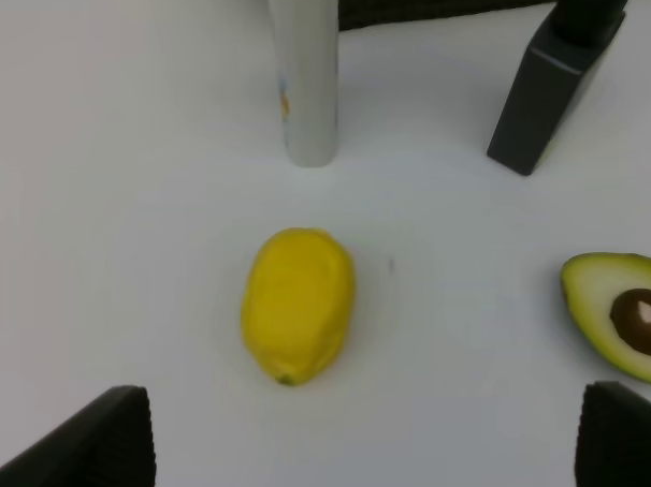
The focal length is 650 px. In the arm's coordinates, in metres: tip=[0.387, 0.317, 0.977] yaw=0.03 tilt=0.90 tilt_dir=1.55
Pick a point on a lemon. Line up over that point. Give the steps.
Lemon: at (298, 303)
Where the gripper would land: below the picture
Offset right in the picture ≈ -0.017 m
Offset up in the picture ≈ 0.097 m
Picture right, in the arm's axes = (cos(yaw), sin(yaw)) = (cos(0.03), sin(0.03)) = (1.000, 0.030)
Picture up, in the arm's axes = (-sin(yaw), cos(yaw)) = (-0.030, 1.000)
Move = offset right × picture right + offset up × picture up = -0.017 × (1.000, 0.030) + 0.097 × (-0.030, 1.000) = (-0.020, 0.096) m
Target = tip + move = (0.387, 0.317) + (-0.020, 0.096) = (0.367, 0.413) m
Length of the move = √((-0.020)² + 0.096²) = 0.098 m
Lined up already (within 0.02 m)? 0.098 ≥ 0.02, so no
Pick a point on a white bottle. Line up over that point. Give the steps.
White bottle: at (303, 72)
Where the gripper would land: below the picture
Offset right in the picture ≈ -0.017 m
Offset up in the picture ≈ 0.209 m
Picture right, in the arm's axes = (cos(yaw), sin(yaw)) = (cos(0.03), sin(0.03)) = (1.000, 0.030)
Picture up, in the arm's axes = (-sin(yaw), cos(yaw)) = (-0.030, 1.000)
Move = offset right × picture right + offset up × picture up = -0.017 × (1.000, 0.030) + 0.209 × (-0.030, 1.000) = (-0.023, 0.208) m
Target = tip + move = (0.387, 0.317) + (-0.023, 0.208) = (0.364, 0.525) m
Length of the move = √((-0.023)² + 0.208²) = 0.209 m
Lined up already (within 0.02 m)? 0.209 ≥ 0.02, so no
